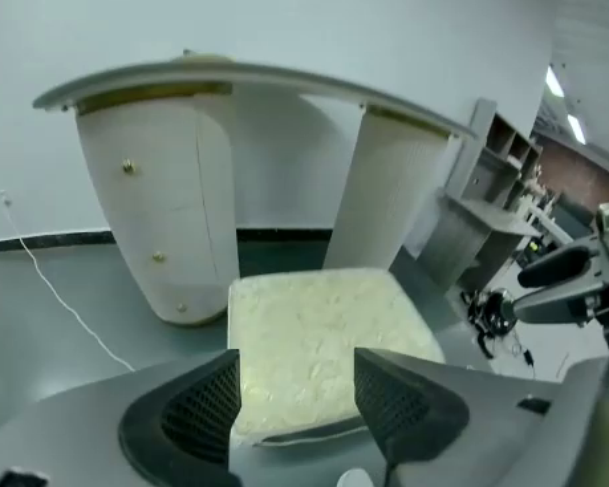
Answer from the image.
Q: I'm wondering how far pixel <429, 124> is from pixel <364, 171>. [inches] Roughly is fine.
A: Approx. 9 inches.
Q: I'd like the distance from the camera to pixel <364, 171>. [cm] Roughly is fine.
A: Approx. 61 centimeters.
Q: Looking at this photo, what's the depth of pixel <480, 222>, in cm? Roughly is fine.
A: Approx. 96 centimeters.
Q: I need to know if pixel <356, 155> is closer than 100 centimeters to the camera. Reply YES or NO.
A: YES.
